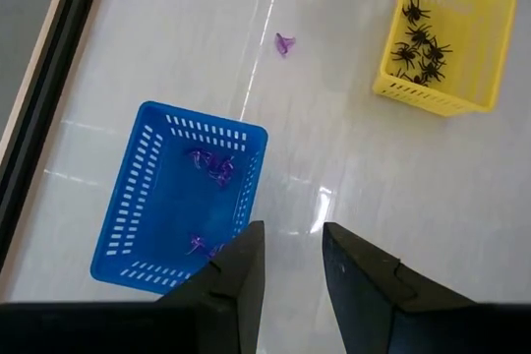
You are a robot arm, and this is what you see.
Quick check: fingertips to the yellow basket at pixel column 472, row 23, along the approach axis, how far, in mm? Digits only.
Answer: 298
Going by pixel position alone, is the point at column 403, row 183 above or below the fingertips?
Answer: above
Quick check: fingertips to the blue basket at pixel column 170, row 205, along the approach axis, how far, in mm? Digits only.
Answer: 190
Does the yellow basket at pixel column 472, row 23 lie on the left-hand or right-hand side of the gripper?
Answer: right
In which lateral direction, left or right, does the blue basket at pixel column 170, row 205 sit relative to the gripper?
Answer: left
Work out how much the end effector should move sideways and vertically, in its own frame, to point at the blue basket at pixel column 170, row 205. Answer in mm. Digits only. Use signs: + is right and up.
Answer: [-105, -75]
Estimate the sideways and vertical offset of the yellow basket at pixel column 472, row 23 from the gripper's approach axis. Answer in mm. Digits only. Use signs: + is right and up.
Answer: [221, 101]
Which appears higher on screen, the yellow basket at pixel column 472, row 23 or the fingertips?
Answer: the yellow basket at pixel column 472, row 23
